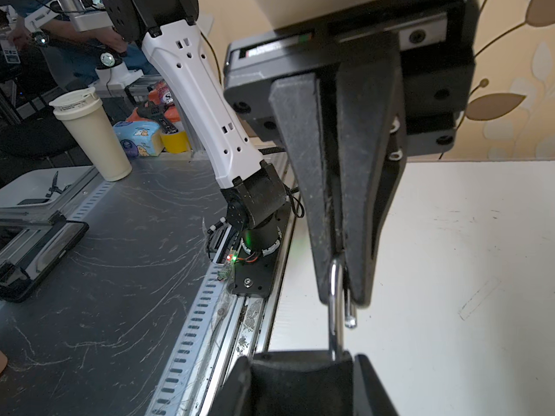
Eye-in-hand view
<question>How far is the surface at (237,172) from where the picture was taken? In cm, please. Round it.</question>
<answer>41 centimetres.</answer>
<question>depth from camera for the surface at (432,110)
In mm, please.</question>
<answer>127 millimetres.</answer>
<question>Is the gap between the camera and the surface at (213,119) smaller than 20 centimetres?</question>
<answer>No.</answer>
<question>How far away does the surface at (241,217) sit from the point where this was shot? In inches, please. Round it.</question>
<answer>17 inches.</answer>
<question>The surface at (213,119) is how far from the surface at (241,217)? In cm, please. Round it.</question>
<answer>13 centimetres.</answer>
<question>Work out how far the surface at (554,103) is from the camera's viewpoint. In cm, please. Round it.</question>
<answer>55 centimetres.</answer>
